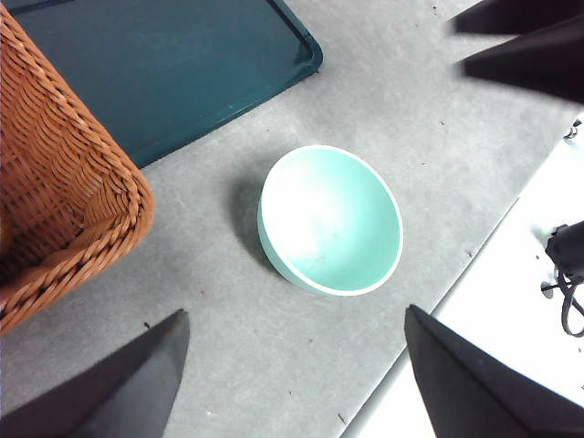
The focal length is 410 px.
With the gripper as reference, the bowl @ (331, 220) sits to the right.
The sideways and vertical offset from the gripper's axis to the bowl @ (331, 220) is 2.9 cm to the right and 6.1 cm down.
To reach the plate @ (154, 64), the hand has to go left.
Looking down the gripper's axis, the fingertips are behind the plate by 26.9 cm.
